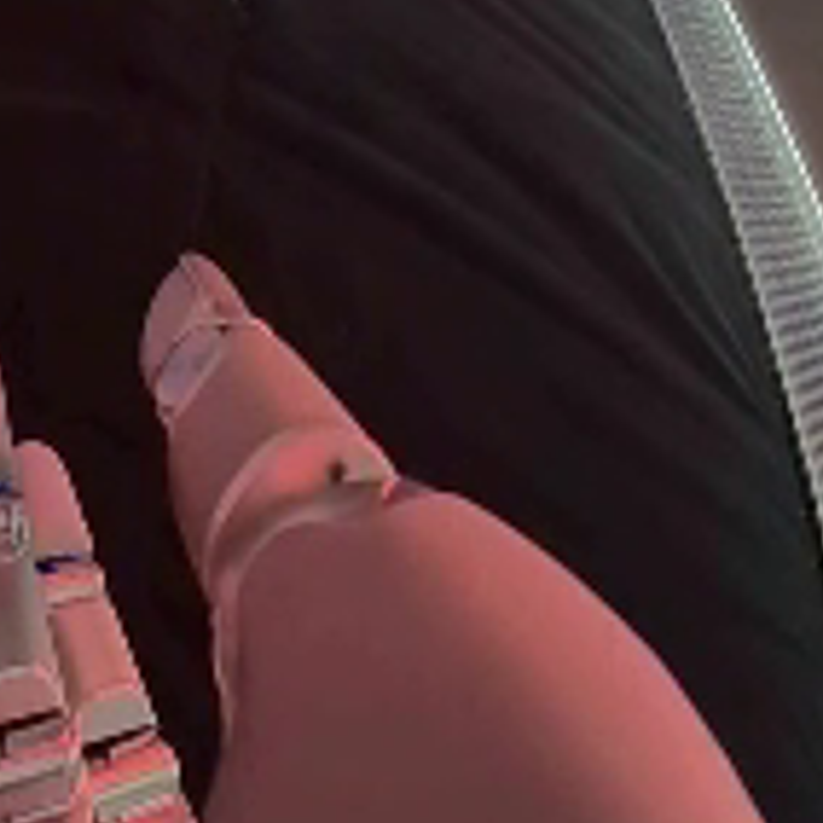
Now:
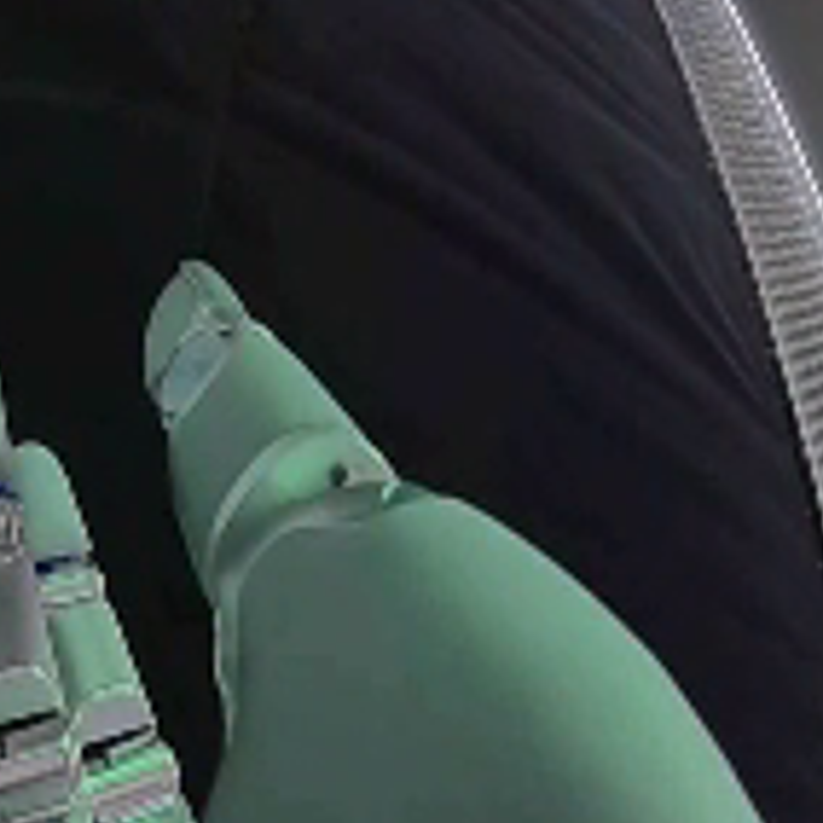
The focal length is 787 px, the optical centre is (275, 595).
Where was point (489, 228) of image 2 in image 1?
[485, 230]
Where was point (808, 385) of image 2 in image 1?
[804, 385]
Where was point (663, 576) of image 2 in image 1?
[658, 576]
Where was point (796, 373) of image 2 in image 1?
[790, 368]
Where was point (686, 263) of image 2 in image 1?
[682, 264]
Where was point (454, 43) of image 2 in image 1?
[450, 45]
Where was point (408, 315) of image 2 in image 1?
[403, 317]
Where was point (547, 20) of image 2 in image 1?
[543, 21]
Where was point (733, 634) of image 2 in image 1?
[728, 634]
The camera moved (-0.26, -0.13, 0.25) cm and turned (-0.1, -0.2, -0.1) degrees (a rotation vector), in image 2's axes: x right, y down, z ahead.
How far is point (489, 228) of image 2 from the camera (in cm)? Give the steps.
Same point in image 1: (485, 230)
Lens distortion: too large to triangulate
Depth ≈ 115.3 cm
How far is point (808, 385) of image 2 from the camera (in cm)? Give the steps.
Same point in image 1: (804, 385)
Lens distortion: too large to triangulate
Depth ≈ 144.2 cm
